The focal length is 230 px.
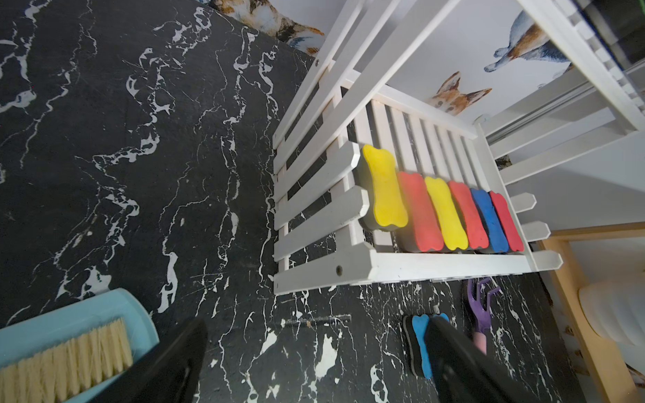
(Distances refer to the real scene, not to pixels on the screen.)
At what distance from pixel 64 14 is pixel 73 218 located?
236 millimetres

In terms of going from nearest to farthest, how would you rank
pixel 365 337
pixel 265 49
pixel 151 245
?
pixel 151 245 < pixel 365 337 < pixel 265 49

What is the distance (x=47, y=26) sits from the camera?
0.805ft

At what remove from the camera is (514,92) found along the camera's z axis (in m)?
0.629

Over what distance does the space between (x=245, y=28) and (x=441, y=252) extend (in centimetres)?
44.2

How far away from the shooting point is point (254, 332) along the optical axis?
0.247 m

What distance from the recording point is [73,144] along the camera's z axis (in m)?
0.222

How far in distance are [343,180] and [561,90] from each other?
1.023ft

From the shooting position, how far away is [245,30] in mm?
392

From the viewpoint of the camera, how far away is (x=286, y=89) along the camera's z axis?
0.392 metres

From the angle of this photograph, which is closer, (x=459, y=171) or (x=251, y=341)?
(x=251, y=341)

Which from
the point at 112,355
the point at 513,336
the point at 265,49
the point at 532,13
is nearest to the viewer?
the point at 532,13

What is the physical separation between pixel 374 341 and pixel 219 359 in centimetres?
19.3

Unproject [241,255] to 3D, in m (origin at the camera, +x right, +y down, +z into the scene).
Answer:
(-0.094, 0.058, 0.266)

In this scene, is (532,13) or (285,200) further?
(285,200)

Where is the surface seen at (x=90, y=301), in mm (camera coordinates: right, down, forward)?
(-193, 78, 190)

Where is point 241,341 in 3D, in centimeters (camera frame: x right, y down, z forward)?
(-8.3, 13.4, 23.8)

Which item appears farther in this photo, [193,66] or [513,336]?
[513,336]

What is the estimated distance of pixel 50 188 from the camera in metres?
0.204

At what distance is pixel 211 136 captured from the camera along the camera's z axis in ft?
0.975

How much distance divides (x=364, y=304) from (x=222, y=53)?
15.99 inches

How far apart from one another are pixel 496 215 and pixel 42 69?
0.516 m

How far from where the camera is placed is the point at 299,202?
23.6cm
